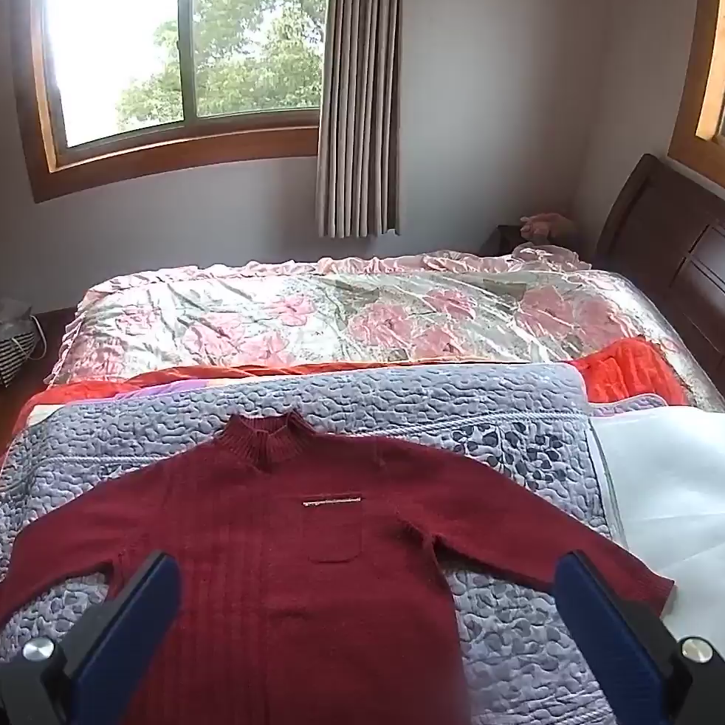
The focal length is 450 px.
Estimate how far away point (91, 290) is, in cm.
138.3
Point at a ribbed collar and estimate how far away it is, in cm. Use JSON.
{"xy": [265, 441], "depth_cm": 71.0}
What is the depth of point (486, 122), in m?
1.621
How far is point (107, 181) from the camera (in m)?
1.573
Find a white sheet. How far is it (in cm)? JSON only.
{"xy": [704, 514], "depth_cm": 61.2}
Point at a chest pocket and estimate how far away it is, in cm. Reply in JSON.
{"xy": [331, 521], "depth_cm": 63.8}
